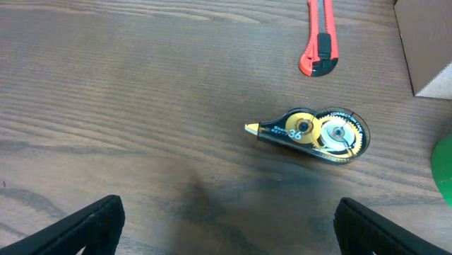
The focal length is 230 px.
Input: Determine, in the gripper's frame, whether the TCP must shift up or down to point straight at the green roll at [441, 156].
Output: down
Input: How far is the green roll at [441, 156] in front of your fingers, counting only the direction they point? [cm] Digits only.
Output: 8.2
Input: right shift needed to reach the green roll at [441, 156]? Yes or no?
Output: Yes.
